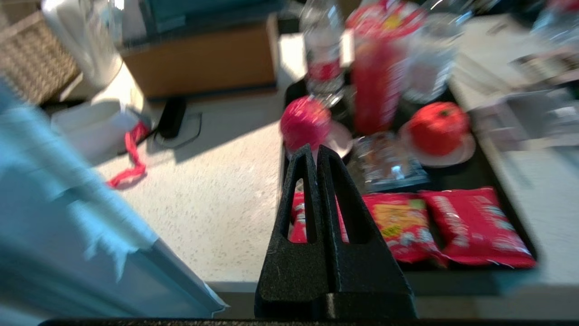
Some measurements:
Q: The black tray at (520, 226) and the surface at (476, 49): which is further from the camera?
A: The surface at (476, 49).
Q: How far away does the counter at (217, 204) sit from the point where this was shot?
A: Roughly 0.446 metres.
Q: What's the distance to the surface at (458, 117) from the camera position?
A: Roughly 0.416 metres.
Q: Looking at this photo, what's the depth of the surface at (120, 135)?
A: Roughly 0.544 metres.
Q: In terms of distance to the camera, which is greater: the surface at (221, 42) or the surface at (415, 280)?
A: The surface at (221, 42).
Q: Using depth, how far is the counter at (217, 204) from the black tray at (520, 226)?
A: Roughly 0.405 metres.
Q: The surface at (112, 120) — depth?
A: Roughly 0.525 metres.
